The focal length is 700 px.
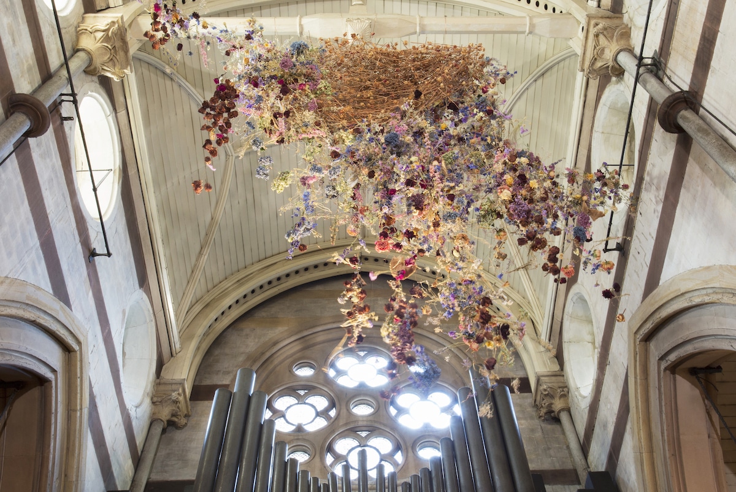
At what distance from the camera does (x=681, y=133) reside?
5.49m

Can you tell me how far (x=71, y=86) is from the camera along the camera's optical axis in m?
6.02

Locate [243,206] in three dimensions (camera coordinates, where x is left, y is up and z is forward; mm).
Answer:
(1803, 571, 10133)

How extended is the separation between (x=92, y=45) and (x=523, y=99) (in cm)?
531

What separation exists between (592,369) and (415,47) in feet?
13.7

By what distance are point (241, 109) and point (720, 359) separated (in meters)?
4.86

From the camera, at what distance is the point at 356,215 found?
6.54m

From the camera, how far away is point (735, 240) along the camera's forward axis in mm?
4684

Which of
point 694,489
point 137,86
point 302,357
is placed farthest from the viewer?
point 302,357

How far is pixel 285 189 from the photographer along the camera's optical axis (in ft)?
33.3

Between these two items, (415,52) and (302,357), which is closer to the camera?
(415,52)

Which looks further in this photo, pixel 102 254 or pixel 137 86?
pixel 137 86

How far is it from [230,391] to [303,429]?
1136 millimetres

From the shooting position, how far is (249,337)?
31.9 ft

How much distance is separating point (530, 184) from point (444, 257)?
3.02ft

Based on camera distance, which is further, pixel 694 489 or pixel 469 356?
pixel 469 356

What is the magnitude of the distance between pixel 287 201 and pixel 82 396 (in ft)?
15.6

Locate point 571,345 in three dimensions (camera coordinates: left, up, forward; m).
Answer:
(-2.40, -1.18, 8.30)

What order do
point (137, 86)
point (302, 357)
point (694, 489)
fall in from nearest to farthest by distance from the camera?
point (694, 489) < point (137, 86) < point (302, 357)

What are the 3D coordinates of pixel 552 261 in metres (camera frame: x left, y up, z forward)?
(-1.33, -0.11, 5.07)

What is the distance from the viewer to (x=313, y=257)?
34.8ft

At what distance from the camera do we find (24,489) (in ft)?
18.8

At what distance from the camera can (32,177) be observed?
18.1 feet
